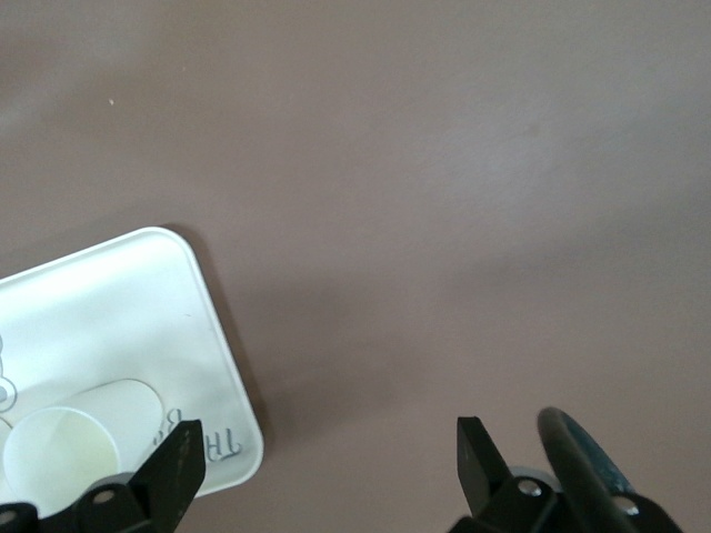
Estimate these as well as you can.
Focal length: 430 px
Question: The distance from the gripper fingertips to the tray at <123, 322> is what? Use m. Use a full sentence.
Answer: The separation between the fingertips and the tray at <123, 322> measures 0.262 m.

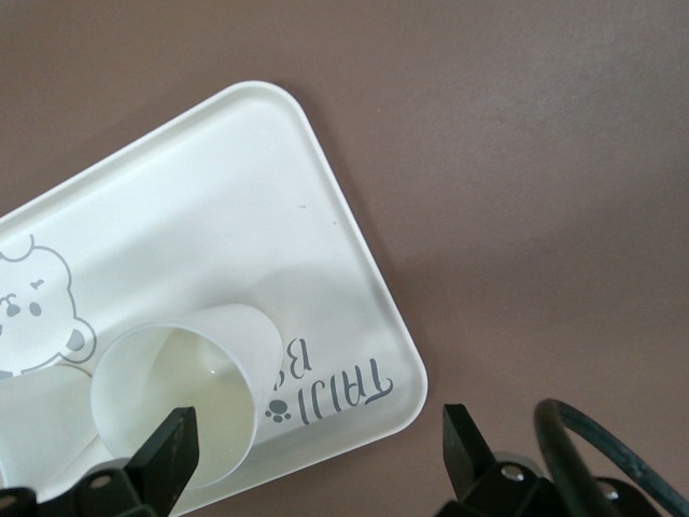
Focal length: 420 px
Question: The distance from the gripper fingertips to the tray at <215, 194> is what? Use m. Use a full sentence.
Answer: The separation between the fingertips and the tray at <215, 194> measures 0.149 m.

